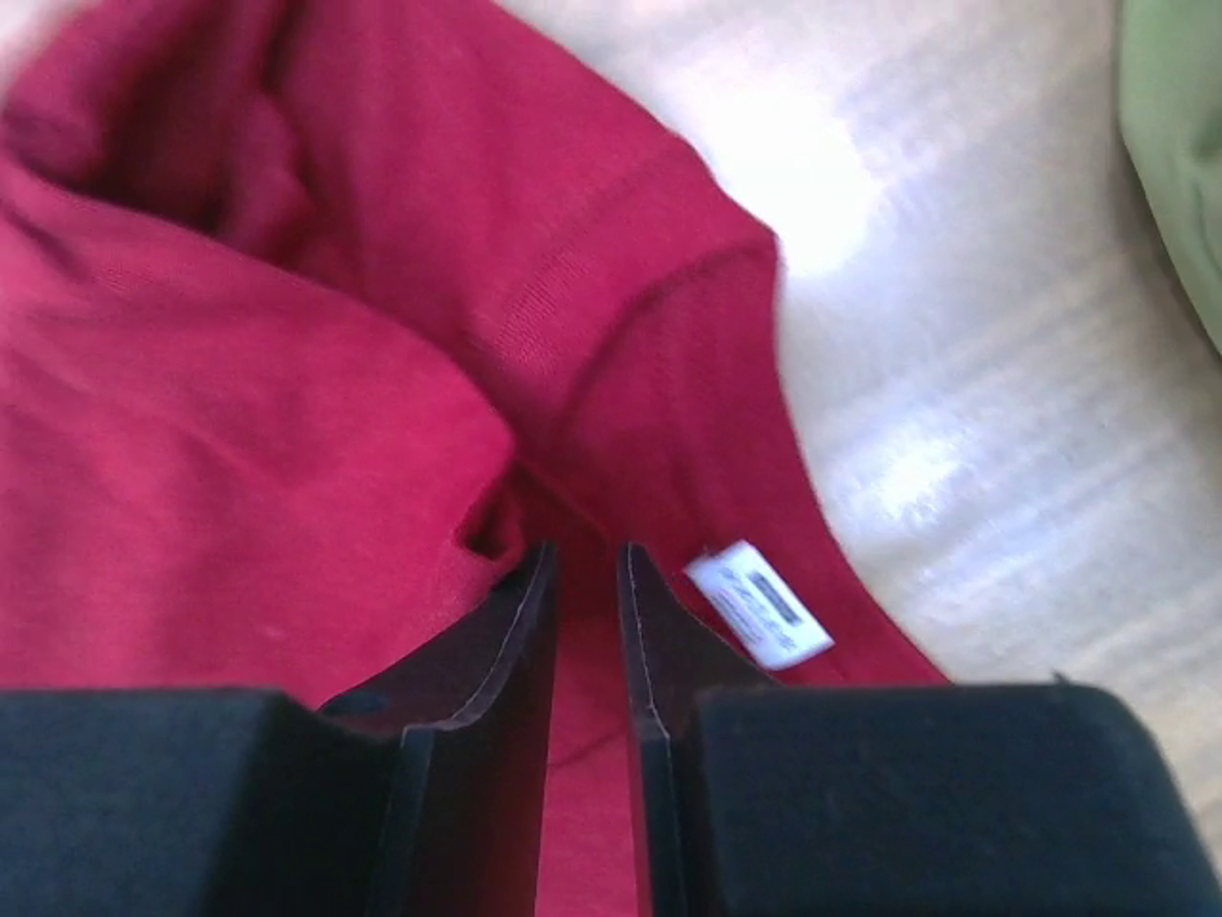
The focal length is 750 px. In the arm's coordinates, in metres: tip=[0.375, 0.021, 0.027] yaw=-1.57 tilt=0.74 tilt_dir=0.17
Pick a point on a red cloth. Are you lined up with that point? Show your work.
Red cloth: at (375, 306)
Where the gripper would land if lowered vertically: (588, 557)
Gap right in the picture: about -0.042 m
Gap up in the picture: about 0.050 m
Picture right, in the arm's axes = (cos(yaw), sin(yaw)) = (cos(-1.57), sin(-1.57)) = (0.001, -1.000)
Picture up, in the arm's axes = (-sin(yaw), cos(yaw)) = (1.000, 0.001)
Move = gap right * picture right + gap up * picture up = -0.042 * (0.001, -1.000) + 0.050 * (1.000, 0.001) = (0.050, 0.042) m
New position = tip + move = (0.375, 0.021) + (0.050, 0.042) = (0.425, 0.063) m
Distance to move = sqrt(0.050^2 + 0.042^2) = 0.065 m
Lined up (within 0.02 m)? 0.065 >= 0.02, so no
